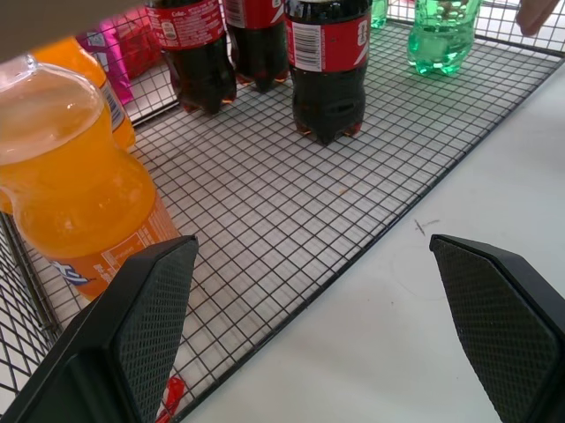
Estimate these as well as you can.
When you look at this photo, can you tell me which of the two, the orange bottle at (x=74, y=189) or point (x=467, y=315), is positioned farther away from the camera that took it? The orange bottle at (x=74, y=189), I'd say.
Say how far the orange bottle at (x=74, y=189) is from point (x=110, y=178). Approximately 1.5 cm.
Point (x=110, y=178) and point (x=520, y=169): which of them is farther from the lens? Point (x=520, y=169), it's more distant.
Which is farther out, point (x=417, y=173) or point (x=267, y=35)? I think point (x=267, y=35).
What is the distance between the camera and point (x=320, y=181)? Somewhere near 27.1 cm.
What depth does the camera see point (x=337, y=166) at? Close to 28.1 cm.
